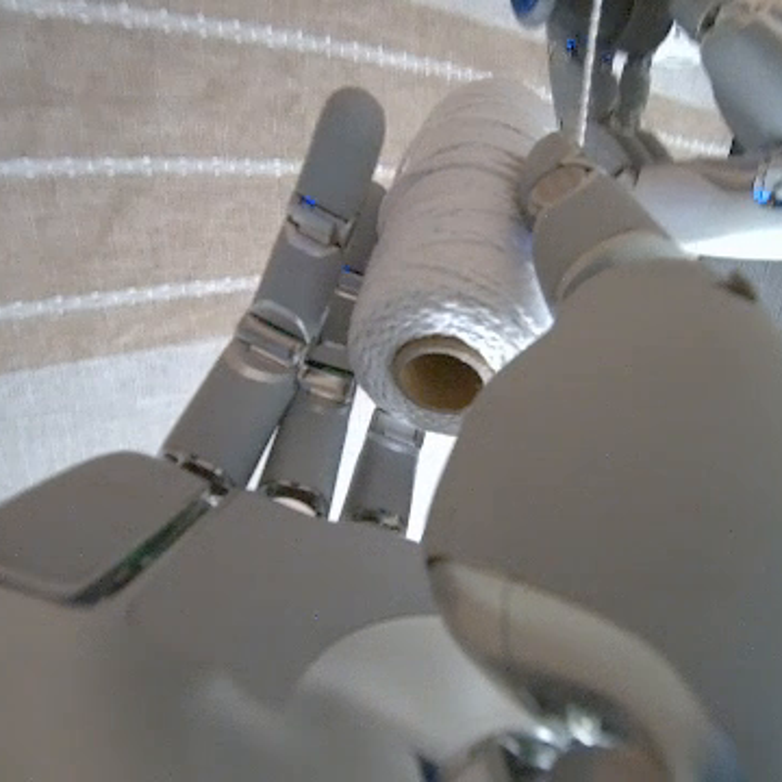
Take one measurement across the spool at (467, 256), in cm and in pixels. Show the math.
Physical size ~ 9.7 cm
Edges: (424, 427), (512, 81)
Size in pixels = sqrt((512 - 424)**2 + (427 - 81)**2) = 357 px
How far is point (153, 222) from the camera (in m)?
0.451
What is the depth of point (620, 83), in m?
0.285
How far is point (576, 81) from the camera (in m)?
0.270
